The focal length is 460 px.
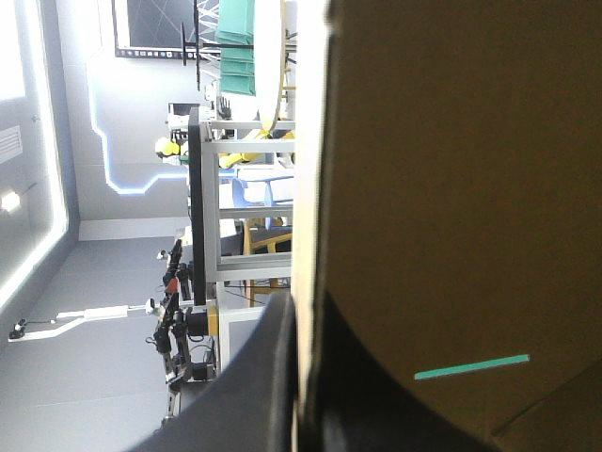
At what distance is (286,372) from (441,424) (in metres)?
0.028

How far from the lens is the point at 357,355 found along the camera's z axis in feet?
0.279

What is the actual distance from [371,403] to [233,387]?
2.2cm

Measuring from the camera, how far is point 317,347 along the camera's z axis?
88 mm

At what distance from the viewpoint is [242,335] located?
2.149 m

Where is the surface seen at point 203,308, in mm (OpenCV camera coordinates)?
(-433, 488, 2153)

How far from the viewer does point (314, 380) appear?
0.265 ft

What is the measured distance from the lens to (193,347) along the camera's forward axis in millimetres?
2337

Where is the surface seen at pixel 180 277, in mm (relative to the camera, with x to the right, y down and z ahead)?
(-541, 345, 2153)

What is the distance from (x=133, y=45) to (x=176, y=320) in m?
4.048

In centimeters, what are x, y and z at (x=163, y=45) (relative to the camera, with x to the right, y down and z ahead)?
(-149.0, -174.8, 520.5)

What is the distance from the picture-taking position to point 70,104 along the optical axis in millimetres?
5256

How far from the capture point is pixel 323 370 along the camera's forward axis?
0.267 ft

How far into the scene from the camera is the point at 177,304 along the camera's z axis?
2045mm

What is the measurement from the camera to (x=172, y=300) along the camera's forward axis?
2.025m

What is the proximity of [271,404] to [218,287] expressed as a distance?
7.217ft
